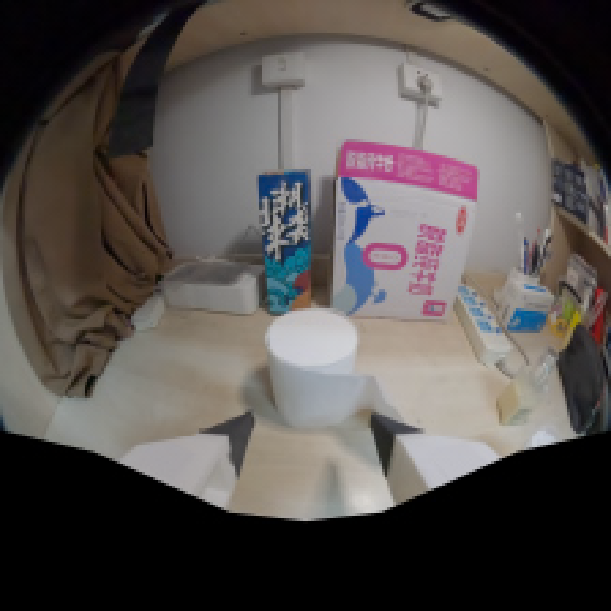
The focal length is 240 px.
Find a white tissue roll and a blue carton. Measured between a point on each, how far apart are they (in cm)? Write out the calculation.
White tissue roll: at (312, 364), depth ≈ 18.0 cm
Blue carton: at (285, 241), depth ≈ 33.5 cm
Difference across the image ≈ 14.3 cm
Depth difference = 33.5 − 18.0 = 15.5 cm
Straight-line distance = √(difference across the image² + depth difference²) = √(14.3² + 15.5²) = 21.1 cm
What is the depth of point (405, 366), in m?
0.307
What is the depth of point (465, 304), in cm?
38.2
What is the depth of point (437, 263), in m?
0.328
